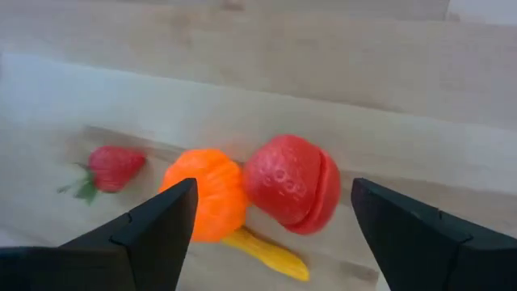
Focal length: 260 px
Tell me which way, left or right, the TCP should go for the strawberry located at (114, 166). Left
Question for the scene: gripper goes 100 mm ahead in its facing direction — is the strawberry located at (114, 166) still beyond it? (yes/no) No
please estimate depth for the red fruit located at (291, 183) 116 mm
